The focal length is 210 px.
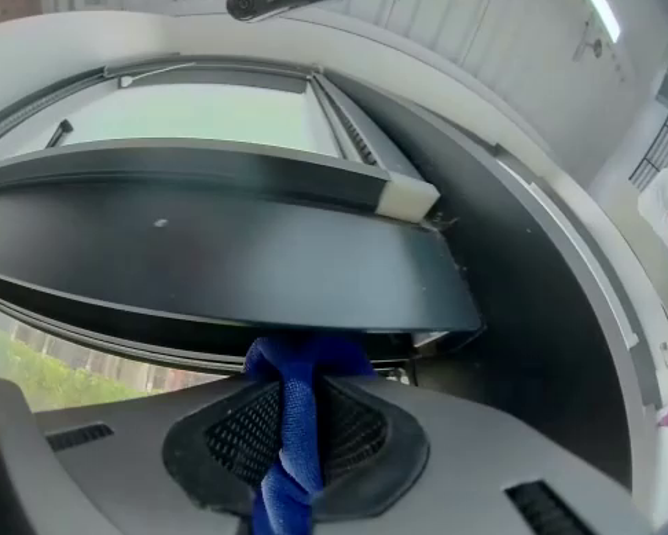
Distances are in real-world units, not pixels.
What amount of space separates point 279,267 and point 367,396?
0.060 m

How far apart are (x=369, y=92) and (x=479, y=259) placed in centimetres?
27.9

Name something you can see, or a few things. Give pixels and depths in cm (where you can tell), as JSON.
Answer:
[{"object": "white end cap", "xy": [407, 198], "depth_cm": 12.0}, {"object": "cloth", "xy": [287, 449]}]

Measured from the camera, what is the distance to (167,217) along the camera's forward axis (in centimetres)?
7.4

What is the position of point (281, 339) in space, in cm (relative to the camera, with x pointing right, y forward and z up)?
(-2.7, 10.1, -3.7)

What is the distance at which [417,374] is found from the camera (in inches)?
5.27

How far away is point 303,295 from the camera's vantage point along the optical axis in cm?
7.4

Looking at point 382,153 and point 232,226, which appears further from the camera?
point 382,153

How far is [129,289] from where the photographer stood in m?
0.053

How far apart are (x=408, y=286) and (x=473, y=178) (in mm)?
81

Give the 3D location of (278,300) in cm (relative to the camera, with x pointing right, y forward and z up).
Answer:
(-1.9, 7.0, -1.2)

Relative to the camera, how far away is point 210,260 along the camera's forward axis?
0.230ft

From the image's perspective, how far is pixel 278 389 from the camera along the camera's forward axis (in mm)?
89

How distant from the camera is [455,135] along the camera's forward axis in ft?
0.446

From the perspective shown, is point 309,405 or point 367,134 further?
point 367,134

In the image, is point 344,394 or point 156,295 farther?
point 344,394

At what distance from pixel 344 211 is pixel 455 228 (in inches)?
2.70

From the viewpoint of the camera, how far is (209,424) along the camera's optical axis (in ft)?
0.149
